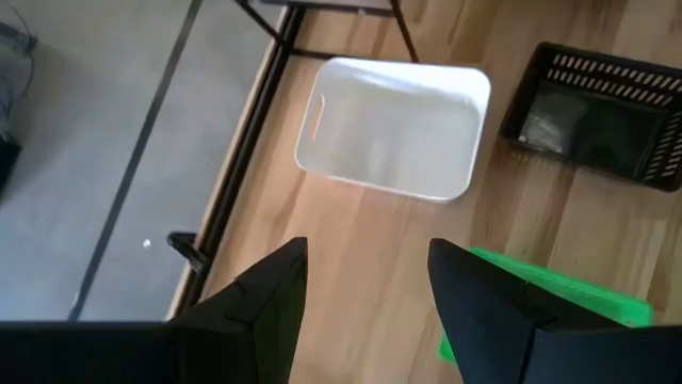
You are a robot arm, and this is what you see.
Prompt: Suppose you drive the end effector forward by 0.2 meters. Would you still come up short of the white solid-walled rectangular plastic basket @ 389,138?
Response: yes

Prompt: What is the lateral distance, with direction, from the gripper tips to the white solid-walled rectangular plastic basket @ 389,138, in meters? Use a full sentence.
Response: The left-right offset of the white solid-walled rectangular plastic basket @ 389,138 with respect to the end effector is 0.048 meters to the right.

Prompt: L/R offset to the green basket @ 619,307 from the tips, in meters? Use a full sentence.
Response: Taken left-right from the claw, the green basket @ 619,307 is located 0.240 meters to the right.

Prompt: Relative to the claw's center line in the wrist camera, how far up or down is the green basket @ 619,307, in meters? Use a full sentence.
Response: In the gripper frame, the vertical correction needed to align with the green basket @ 619,307 is 0.147 meters down.

